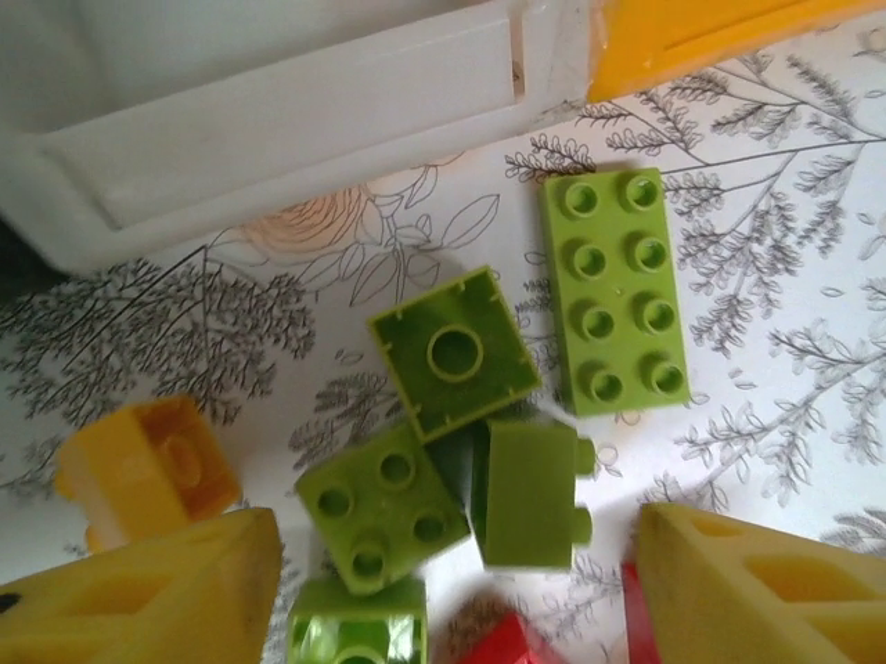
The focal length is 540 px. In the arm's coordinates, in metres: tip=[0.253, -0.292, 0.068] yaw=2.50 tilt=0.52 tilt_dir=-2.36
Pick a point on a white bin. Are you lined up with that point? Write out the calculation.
White bin: at (277, 111)
Going straight down, the gripper lands at: (445, 487)
Error right in the image ≈ -0.033 m
Error up in the image ≈ 0.079 m
Image right, in the arm's axes = (cos(yaw), sin(yaw)) = (cos(2.50), sin(2.50)) = (-0.801, 0.598)
Image up, in the arm's axes = (-sin(yaw), cos(yaw)) = (-0.598, -0.801)
Move = error right × image right + error up × image up = -0.033 × (-0.801, 0.598) + 0.079 × (-0.598, -0.801) = (-0.021, -0.083) m
Target = tip + move = (0.253, -0.292) + (-0.021, -0.083) = (0.232, -0.375) m
Length of the move = √((-0.021)² + (-0.083)²) = 0.086 m
Lined up (within 0.02 m)? 0.086 ≥ 0.02, so no
